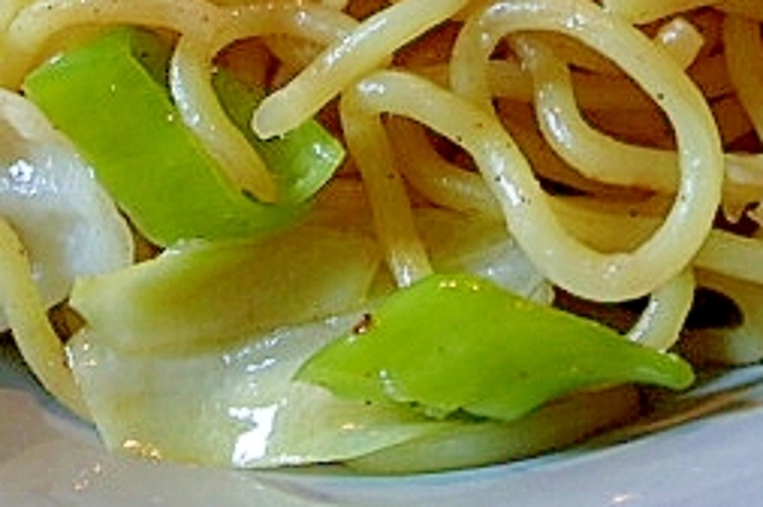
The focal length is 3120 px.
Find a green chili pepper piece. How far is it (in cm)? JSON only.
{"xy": [481, 354], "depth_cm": 30.3}
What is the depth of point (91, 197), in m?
0.330
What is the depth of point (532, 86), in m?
0.330
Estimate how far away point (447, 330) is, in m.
0.305
